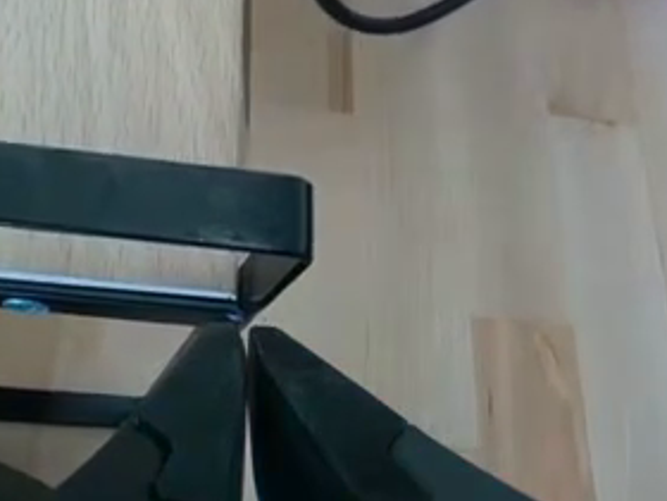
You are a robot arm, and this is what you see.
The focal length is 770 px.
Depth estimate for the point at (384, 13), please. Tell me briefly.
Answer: Somewhere near 0.333 m.
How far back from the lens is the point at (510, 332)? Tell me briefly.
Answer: The depth is 0.306 m.
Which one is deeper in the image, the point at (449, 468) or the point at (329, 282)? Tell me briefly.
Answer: The point at (329, 282), by depth.
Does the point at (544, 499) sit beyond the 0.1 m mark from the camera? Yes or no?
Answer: Yes.
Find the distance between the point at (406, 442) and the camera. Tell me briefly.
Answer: It's roughly 0.074 m from the lens.
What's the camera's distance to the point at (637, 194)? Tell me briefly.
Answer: I'd estimate 0.346 m.
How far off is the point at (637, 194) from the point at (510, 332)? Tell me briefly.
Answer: ~0.089 m
